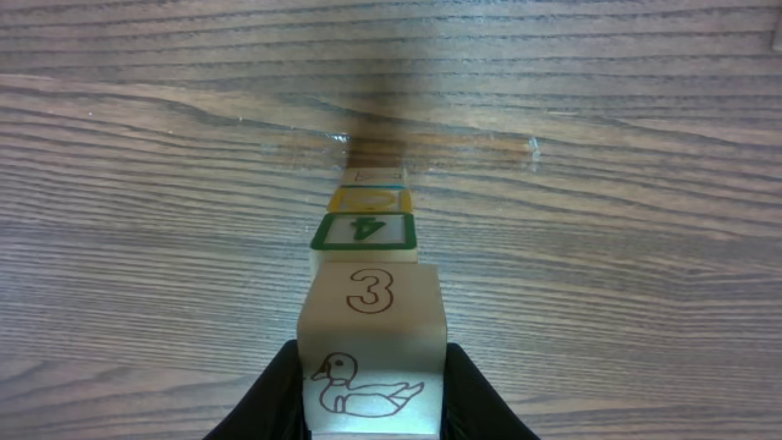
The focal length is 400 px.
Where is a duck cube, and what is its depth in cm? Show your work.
Location: (370, 336)
Endpoints: (298, 348), (445, 348)
Span in pixels = 445 - 298 = 147 px
Physical span ≈ 2.8 cm
Distance = focal length · physical span / span in pixels = 400 · 2.8 / 147 = 7.6 cm
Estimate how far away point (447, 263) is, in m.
0.206
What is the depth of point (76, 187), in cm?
19.7
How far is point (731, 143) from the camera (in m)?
0.181
